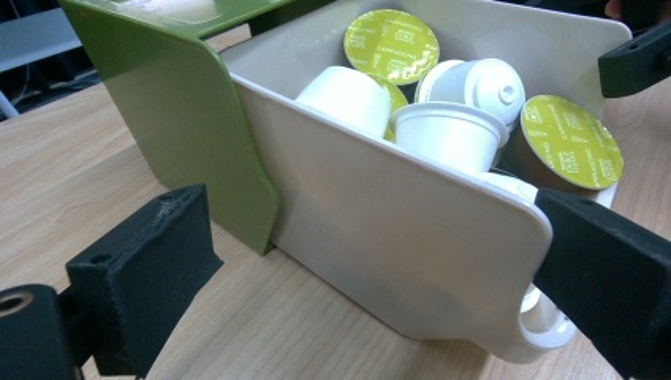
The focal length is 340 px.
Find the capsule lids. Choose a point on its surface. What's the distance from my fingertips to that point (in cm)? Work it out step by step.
Where the fingertips would meet: at (364, 213), depth: about 11.4 cm
Capsule lids: at (391, 45), depth: about 18.8 cm
Forward = object depth - fingertip depth = 18.8 - 11.4 = 7.4 cm
Right of the fingertips: about 2.1 cm
Down from the fingertips: about -8.7 cm
Total distance = sqrt(forward^2 + right^2 + down^2) = sqrt(7.4^2 + 2.1^2 + (-8.7)^2) = 11.6 cm
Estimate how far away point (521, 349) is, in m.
0.100
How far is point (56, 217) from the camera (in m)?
0.241
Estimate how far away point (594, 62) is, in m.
0.162
